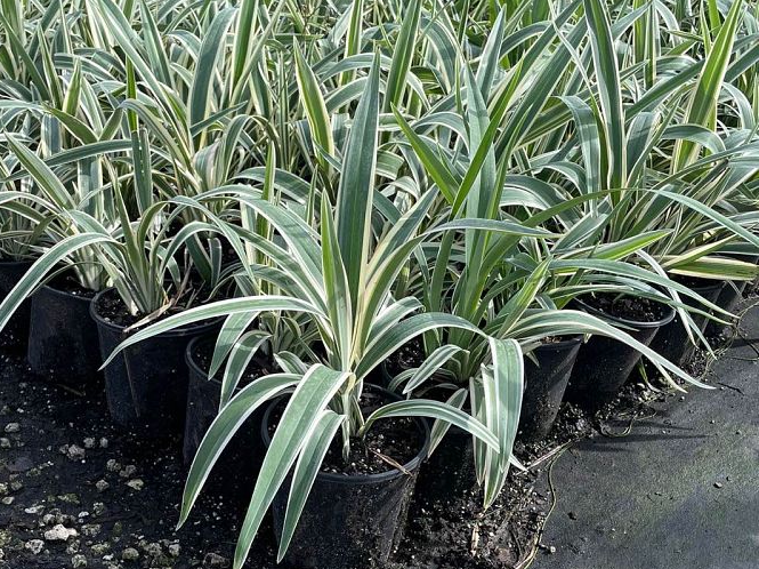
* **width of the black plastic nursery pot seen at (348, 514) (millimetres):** 183
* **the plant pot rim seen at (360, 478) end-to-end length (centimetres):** 15.6
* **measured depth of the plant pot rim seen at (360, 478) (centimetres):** 106.5
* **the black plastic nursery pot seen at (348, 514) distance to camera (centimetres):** 109.6
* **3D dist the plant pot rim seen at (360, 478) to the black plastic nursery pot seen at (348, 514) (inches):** 2.0
